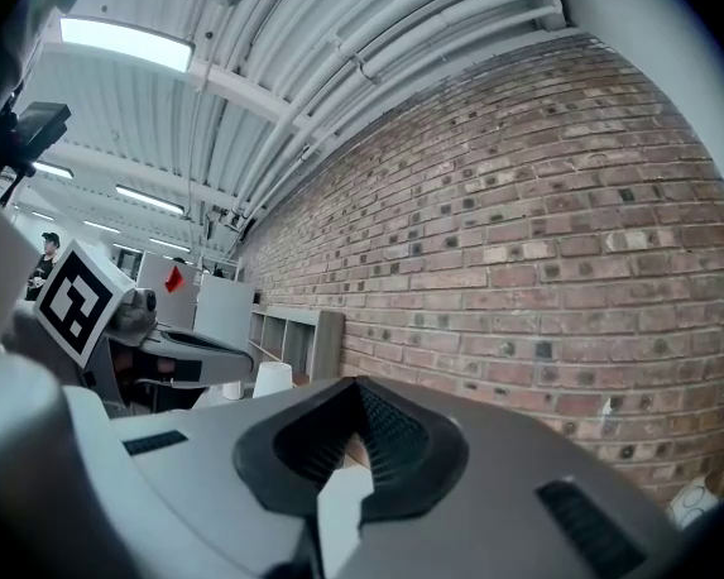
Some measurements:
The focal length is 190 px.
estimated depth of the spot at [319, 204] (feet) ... 4.0
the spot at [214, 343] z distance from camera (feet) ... 0.5
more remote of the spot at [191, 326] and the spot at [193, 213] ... spot at [193, 213]
